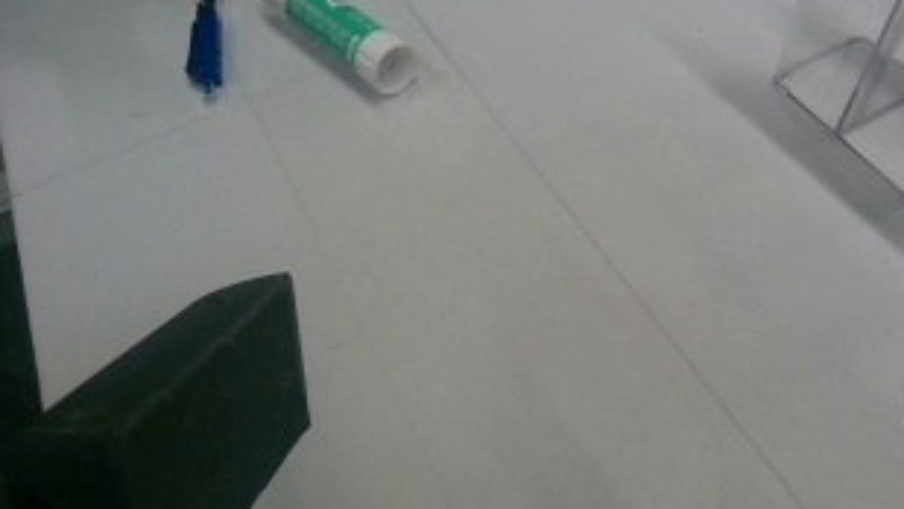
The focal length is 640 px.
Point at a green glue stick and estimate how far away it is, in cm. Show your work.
Location: (370, 48)
Edges: (323, 43), (352, 7)
Size in pixels = √((352 - 323)² + (43 - 7)²) = 46 px
Real size ≈ 2.1 cm
Depth = focal length × real size / size in pixels = 640 × 2.1 / 46 = 29.2 cm
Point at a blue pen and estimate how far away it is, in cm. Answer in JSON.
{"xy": [203, 68], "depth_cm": 29.8}
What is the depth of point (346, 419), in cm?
21.4
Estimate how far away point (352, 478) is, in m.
0.20
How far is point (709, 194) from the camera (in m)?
0.26
